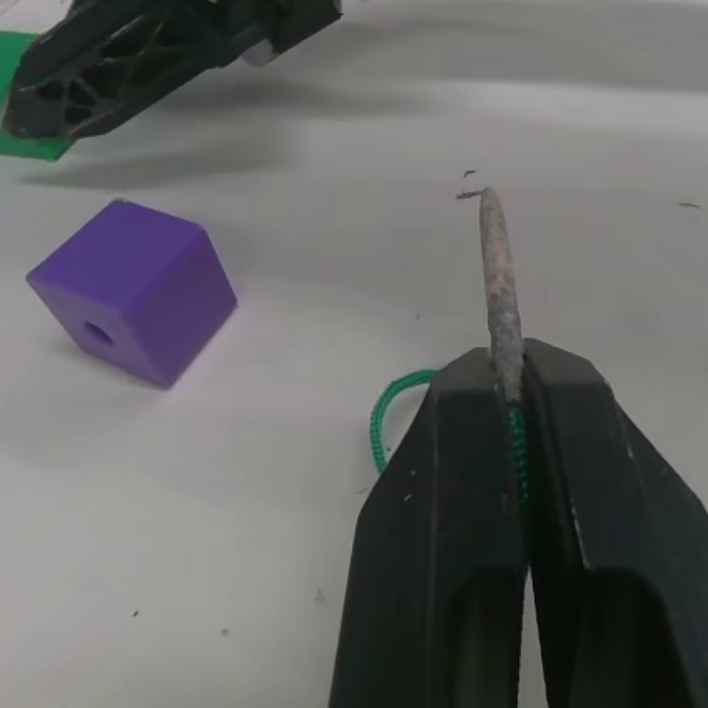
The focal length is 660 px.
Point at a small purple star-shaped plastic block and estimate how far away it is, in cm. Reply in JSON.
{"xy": [137, 286], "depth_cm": 13.8}
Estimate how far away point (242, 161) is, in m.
0.207
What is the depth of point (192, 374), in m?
0.158
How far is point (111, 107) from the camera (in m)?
0.188
